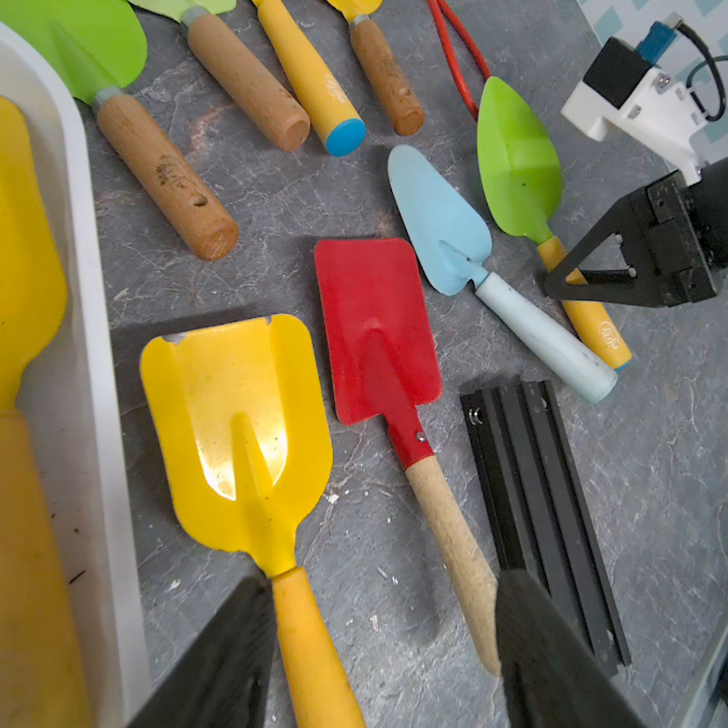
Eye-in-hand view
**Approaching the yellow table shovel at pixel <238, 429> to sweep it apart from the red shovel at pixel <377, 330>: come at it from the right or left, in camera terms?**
right

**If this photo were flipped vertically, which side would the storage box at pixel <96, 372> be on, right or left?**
left

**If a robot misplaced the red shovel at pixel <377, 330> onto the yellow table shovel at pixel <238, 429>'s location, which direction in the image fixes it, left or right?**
right

